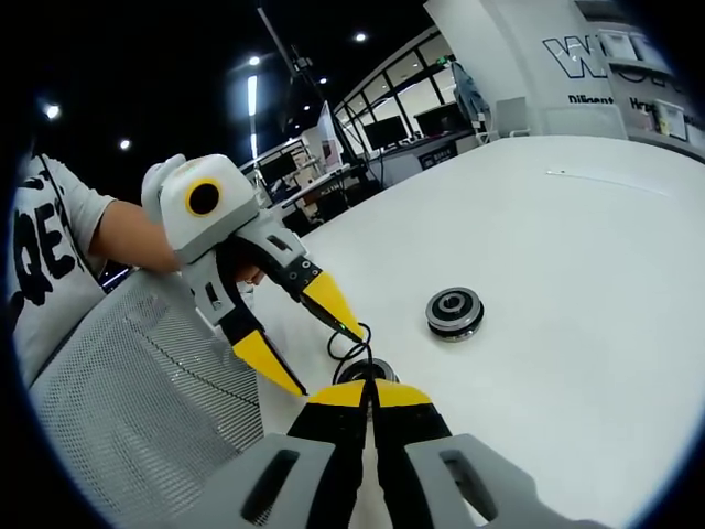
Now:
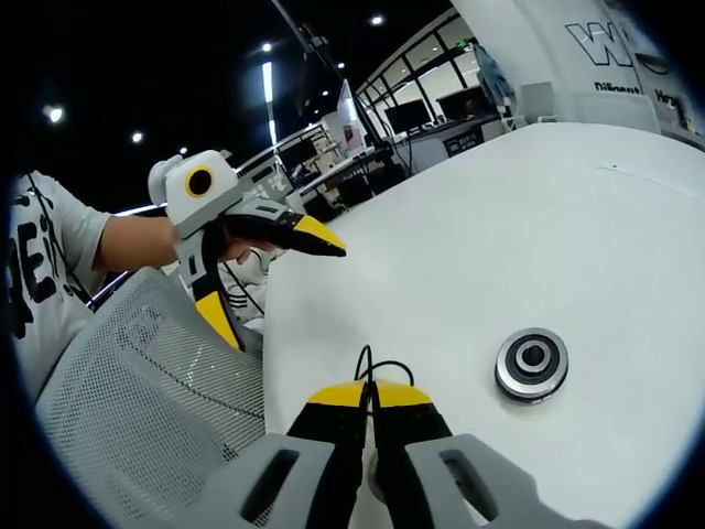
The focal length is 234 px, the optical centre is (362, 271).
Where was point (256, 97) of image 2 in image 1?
[240, 110]
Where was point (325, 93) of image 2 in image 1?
[306, 107]
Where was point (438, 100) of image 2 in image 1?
[416, 117]
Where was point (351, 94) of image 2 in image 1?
[330, 113]
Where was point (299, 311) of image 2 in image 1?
[283, 300]
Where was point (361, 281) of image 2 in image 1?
[335, 274]
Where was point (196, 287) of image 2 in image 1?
moved
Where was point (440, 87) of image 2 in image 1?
[418, 103]
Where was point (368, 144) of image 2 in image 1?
[344, 162]
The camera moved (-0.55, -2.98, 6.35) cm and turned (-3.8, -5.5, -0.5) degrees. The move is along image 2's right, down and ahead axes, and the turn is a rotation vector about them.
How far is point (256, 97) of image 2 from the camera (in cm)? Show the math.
In image 1: (240, 110)
Lens distortion: too large to triangulate
Depth ~ 275.8 cm
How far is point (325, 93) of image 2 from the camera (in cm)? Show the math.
In image 1: (306, 107)
Lens distortion: too large to triangulate
Depth ~ 367.1 cm
